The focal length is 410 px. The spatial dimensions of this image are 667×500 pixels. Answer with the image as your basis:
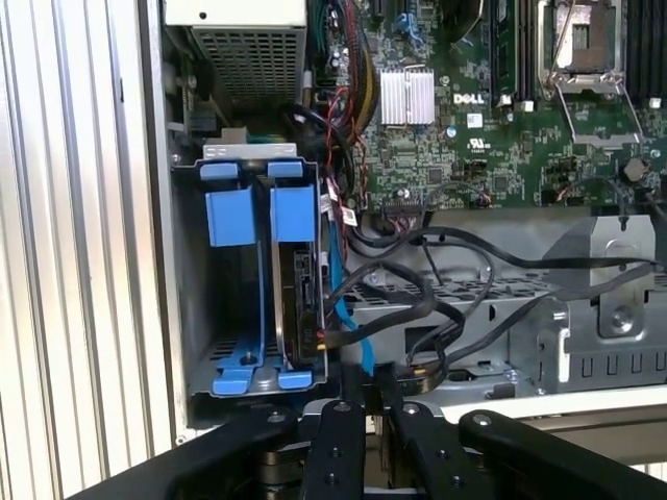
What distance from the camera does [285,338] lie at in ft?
0.697

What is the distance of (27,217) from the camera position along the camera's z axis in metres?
0.320

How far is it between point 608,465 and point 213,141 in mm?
213

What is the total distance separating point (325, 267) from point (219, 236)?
7.8 cm

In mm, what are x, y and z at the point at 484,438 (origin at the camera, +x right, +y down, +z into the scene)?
(35, 42, 94)

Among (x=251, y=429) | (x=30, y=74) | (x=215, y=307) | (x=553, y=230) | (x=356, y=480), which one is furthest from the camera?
(x=553, y=230)

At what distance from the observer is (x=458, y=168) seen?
34.6 centimetres

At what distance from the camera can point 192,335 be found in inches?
8.88

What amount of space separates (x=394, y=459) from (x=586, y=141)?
0.323m

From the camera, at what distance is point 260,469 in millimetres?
97

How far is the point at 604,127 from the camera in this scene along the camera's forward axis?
0.362 meters

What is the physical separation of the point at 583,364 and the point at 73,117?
16.67 inches

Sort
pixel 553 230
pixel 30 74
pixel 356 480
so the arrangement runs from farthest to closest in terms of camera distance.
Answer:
pixel 553 230 > pixel 30 74 > pixel 356 480

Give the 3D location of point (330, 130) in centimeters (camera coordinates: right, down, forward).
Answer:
(-0.1, -7.9, 26.0)

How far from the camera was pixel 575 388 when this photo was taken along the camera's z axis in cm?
28.7

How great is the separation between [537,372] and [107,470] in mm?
341

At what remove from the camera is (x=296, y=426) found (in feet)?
0.339

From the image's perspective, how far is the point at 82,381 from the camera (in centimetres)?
33.3

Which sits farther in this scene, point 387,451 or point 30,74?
point 30,74

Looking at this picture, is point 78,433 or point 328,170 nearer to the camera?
point 328,170

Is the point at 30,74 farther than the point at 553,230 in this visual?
No

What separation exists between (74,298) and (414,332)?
0.268 m

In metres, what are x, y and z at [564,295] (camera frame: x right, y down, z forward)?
(0.138, 0.024, 0.245)
